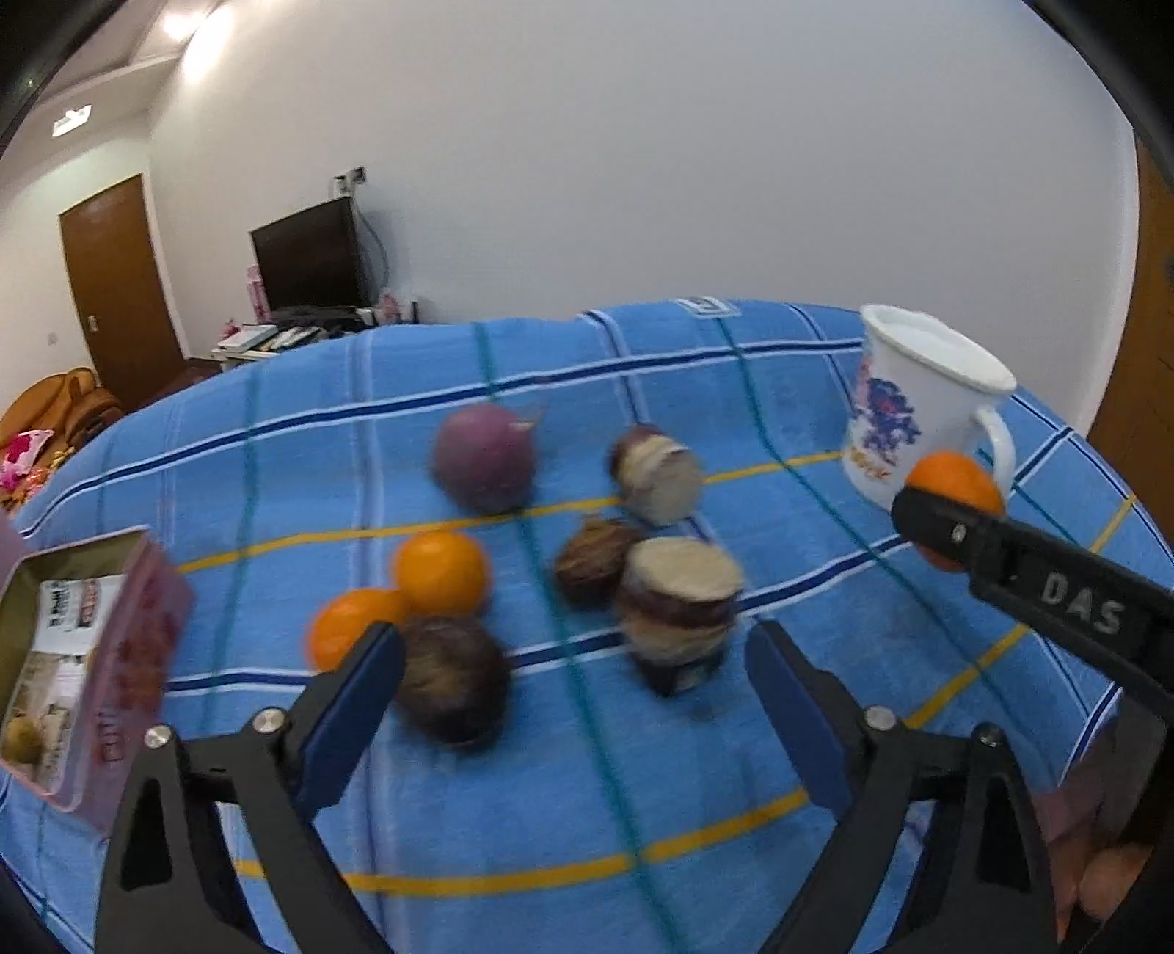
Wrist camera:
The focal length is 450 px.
Comparing how far the purple fruit located at <483, 458> and the blue checked cloth located at <660, 771> are from the camera, the nearer is the blue checked cloth.
The distance between the camera and the cut brown fruit located at <679, 594> comes out to 5.0 inches.
The distance from the camera to the dark round fruit located at <452, 678> is 5.0 inches.
From the blue checked cloth located at <660, 771> to the cut brown fruit located at <679, 594> it is 2.3 inches.
The 3D distance between the dark round fruit located at <452, 678> and the purple fruit located at <483, 458> comes to 3.9 inches.
